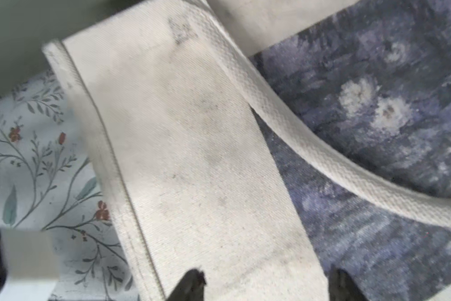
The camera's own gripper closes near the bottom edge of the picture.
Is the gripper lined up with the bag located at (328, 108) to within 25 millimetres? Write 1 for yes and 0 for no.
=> 0
